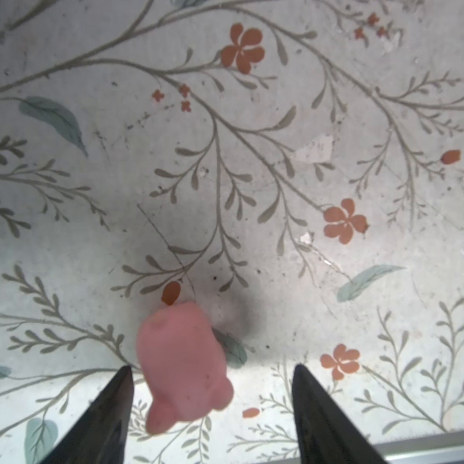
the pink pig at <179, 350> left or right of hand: left
